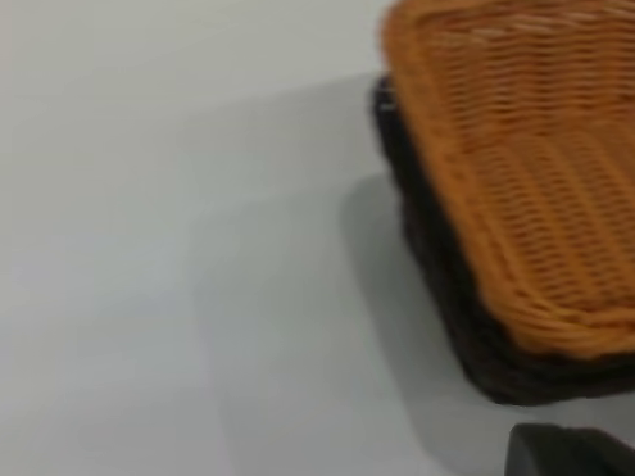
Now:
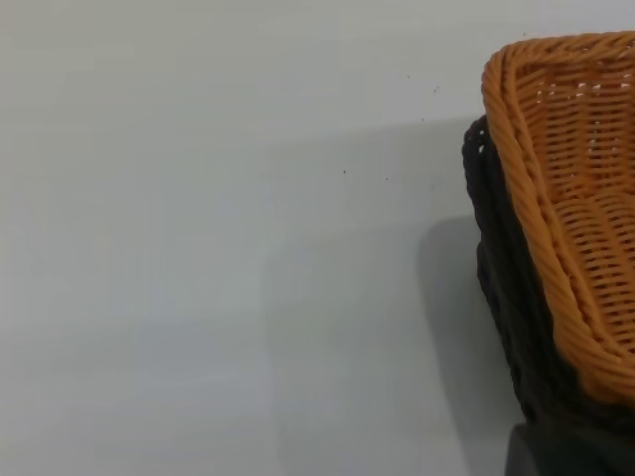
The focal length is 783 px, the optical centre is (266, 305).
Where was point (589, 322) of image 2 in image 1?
[511, 278]
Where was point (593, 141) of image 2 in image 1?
[496, 86]
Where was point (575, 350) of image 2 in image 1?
[502, 309]
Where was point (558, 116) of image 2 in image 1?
[458, 64]
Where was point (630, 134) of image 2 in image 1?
[532, 75]
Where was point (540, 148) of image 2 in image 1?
[445, 99]
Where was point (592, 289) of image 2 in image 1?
[511, 240]
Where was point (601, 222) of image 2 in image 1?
[514, 168]
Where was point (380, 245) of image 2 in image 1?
[299, 218]
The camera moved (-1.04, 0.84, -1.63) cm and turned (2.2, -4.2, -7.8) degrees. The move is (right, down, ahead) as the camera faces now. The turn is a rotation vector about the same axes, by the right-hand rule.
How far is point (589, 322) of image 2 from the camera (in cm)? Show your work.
Same point in image 1: (511, 278)
Lens distortion: small
Without the rotation = (511, 278) rotated by (-2.2, 4.2, 7.8) degrees = (575, 346)
Shift in y = 346 - 322 = 24 px
Pixels from centre = 346 - 305 = 41 px
Depth = (focal length * move down - pixels from centre * move ahead) / shift = (783 * 0.84 - 41 * (-1.63)) / 24 = (657.72 - (-66.83)) / 24 = 724.55 / 24 = 30.2 cm
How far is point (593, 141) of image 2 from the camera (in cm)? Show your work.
Same point in image 1: (496, 86)
Lens distortion: small
Without the rotation = (496, 86) rotated by (-2.2, 4.2, 7.8) degrees = (584, 150)
Shift in x = 584 - 593 = -9 px, too small to triangulate
Depth: about 44.3 cm
